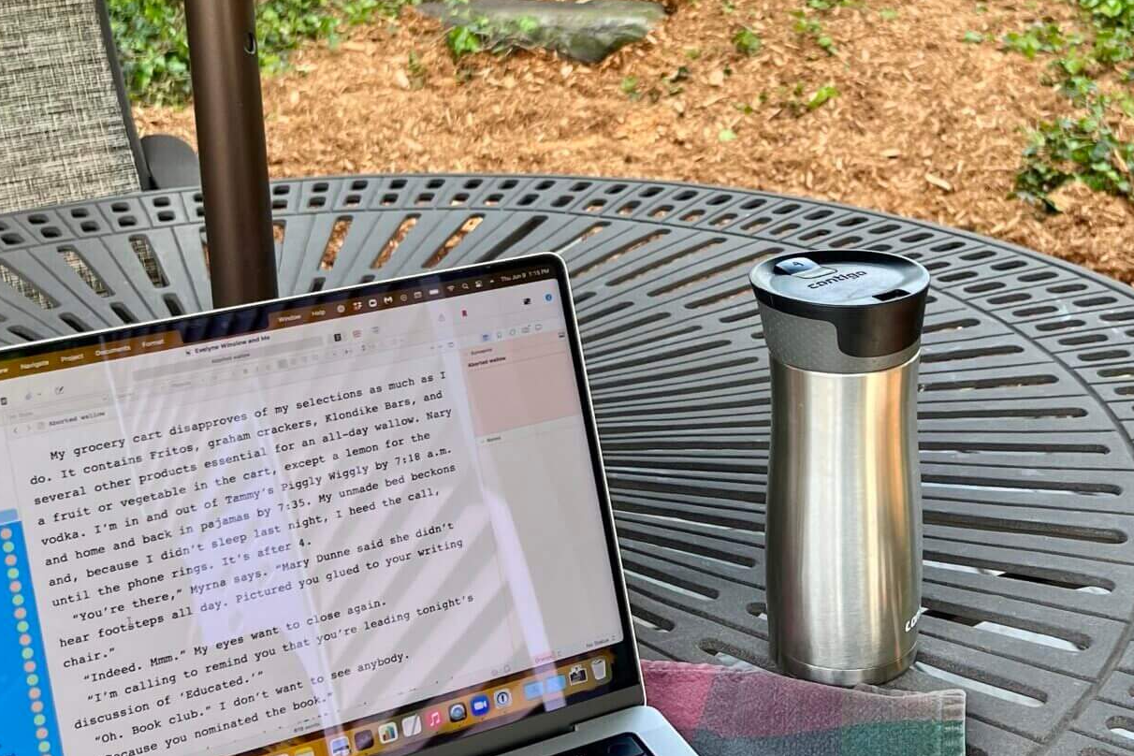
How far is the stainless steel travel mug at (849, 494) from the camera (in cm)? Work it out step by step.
Edges: (838, 250), (838, 683)
True span ≈ 22.3 cm
Span in pixels = 683 - 250 = 433 px
Focal length ≈ 1640 px
Depth = focal length * true span / span in pixels = 1640 * 22.3 / 433 = 84.5 cm
